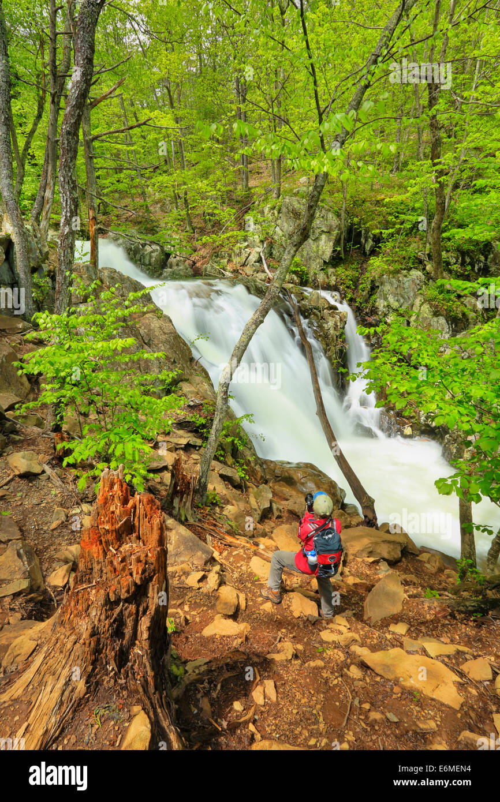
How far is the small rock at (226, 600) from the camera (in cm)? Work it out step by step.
Edge pixels: (226, 585), (226, 615)
True span ≈ 31.1 cm
Span in the image = 615 - 585 = 30 px
Focal length ≈ 360 px
Depth = focal length · true span / span in the image = 360 · 31.1 / 30 = 373.2 cm
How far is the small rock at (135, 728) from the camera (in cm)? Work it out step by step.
Edge pixels: (143, 710), (126, 750)
True span ≈ 20.0 cm
Span in the image = √((143 - 126)² + (750 - 710)²) = 43 px
Depth = focal length · true span / span in the image = 360 · 20.0 / 43 = 167.4 cm
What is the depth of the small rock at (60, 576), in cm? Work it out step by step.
Edge pixels: (49, 585), (71, 563)
True span ≈ 31.6 cm
Span in the image = √((71 - 49)² + (585 - 563)²) = 31 px
Depth = focal length · true span / span in the image = 360 · 31.6 / 31 = 367.0 cm
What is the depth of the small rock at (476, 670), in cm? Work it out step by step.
Edge pixels: (460, 669), (492, 669)
True span ≈ 26.3 cm
Span in the image = 492 - 460 = 32 px
Depth = focal length · true span / span in the image = 360 · 26.3 / 32 = 295.9 cm
